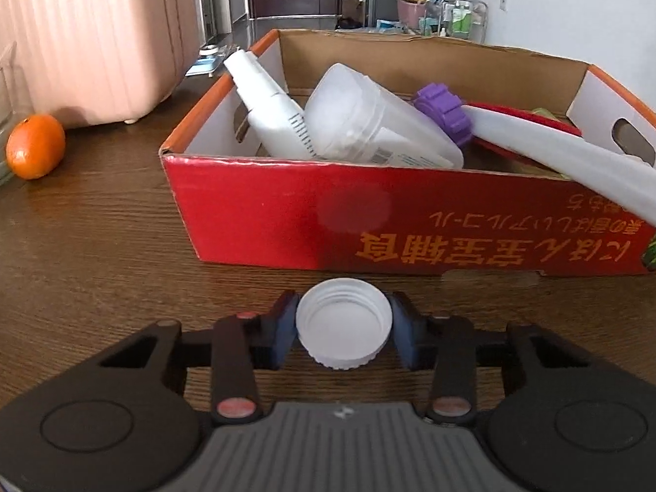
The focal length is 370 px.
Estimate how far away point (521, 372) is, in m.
0.072
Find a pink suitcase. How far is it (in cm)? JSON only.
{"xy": [67, 16], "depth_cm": 22.2}
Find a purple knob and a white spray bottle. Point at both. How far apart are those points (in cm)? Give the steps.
Purple knob: pixel (443, 112), depth ≈ 23.8 cm
White spray bottle: pixel (269, 114), depth ≈ 20.5 cm
Difference in the image plane ≈ 11.1 cm
Depth difference = 23.8 − 20.5 = 3.3 cm
Straight-line distance = √(difference in the image plane² + depth difference²) = √(11.1² + 3.3²) = 11.6 cm
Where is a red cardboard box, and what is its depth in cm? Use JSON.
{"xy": [397, 222], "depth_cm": 15.8}
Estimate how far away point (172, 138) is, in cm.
15.3
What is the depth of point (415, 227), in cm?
16.0
